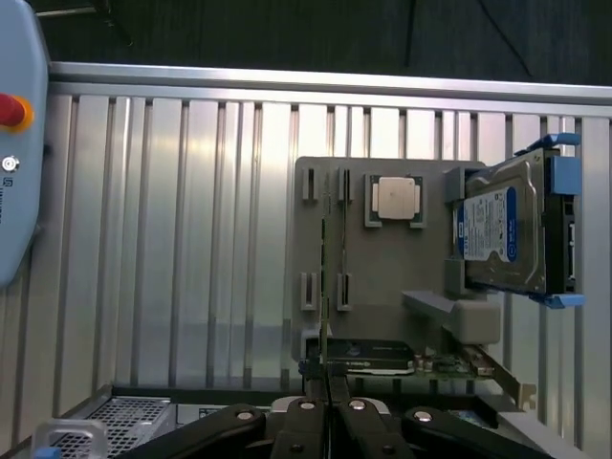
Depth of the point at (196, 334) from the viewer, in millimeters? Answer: 396 millimeters, roughly.
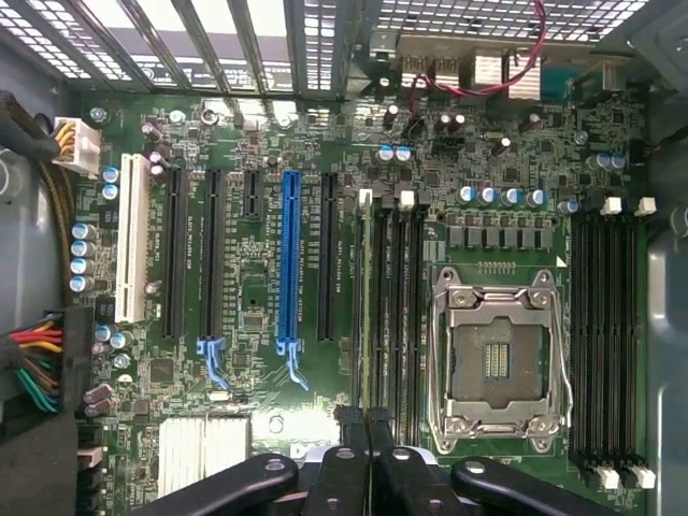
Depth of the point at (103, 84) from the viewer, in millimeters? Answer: 220 millimeters, roughly.
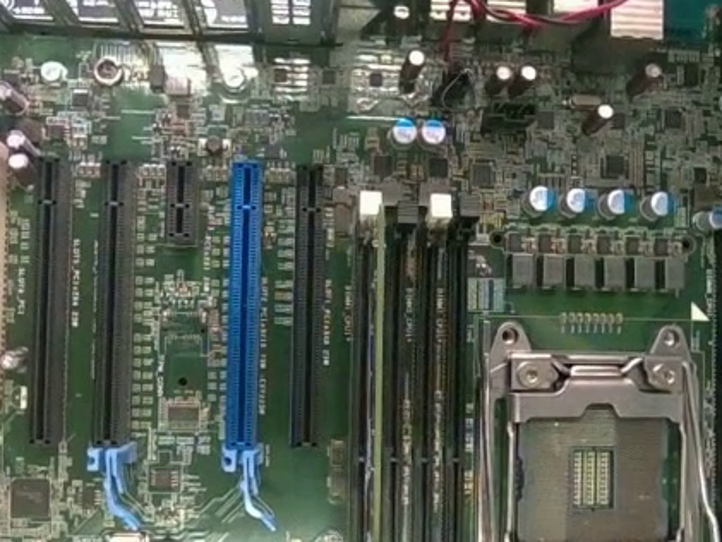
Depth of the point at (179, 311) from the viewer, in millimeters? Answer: 217 millimeters, roughly.
